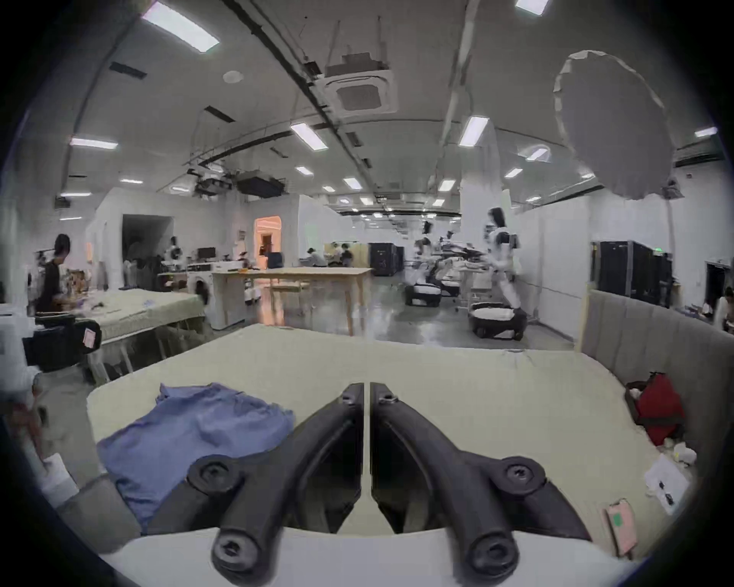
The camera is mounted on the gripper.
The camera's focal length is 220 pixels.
(1) how far away is pixel (516, 293) from pixel (362, 334)
I need it in m. Reply in plain English.
Solution: Estimated: 1.94 metres.
(2) how far away is pixel (432, 365) from pixel (551, 303)
I need it in m. Reply in plain English.
Solution: Estimated: 2.74 metres.
(3) how far away is pixel (387, 110) from pixel (524, 301)
I need it in m. Reply in plain English.
Solution: Estimated: 3.82 metres.
(4) Need the closer of pixel (551, 303) and pixel (524, 301) to the camera. Reply in plain English.
Solution: Pixel (551, 303), by the look of it.
(5) Quick one: depth of pixel (356, 338) in m? Reply in plain English.
Solution: Roughly 1.14 metres from the viewpoint.
(6) I'd like the distance from the camera to pixel (516, 293). I need it in m. Reply in plain English.
Solution: Approximately 2.20 metres.
(7) Which has the larger depth value, pixel (432, 365) or pixel (362, 334)? Reply in plain English.
Solution: Pixel (362, 334) is further away.
